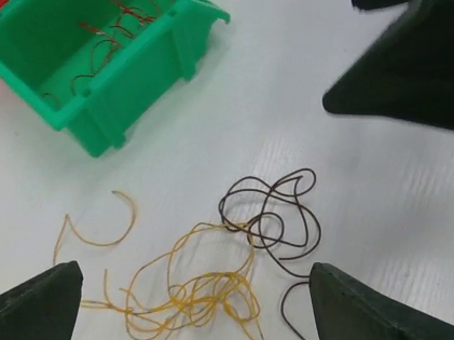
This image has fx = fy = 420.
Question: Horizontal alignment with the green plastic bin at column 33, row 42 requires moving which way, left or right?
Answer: left

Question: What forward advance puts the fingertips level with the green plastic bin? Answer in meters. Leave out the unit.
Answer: 0.269

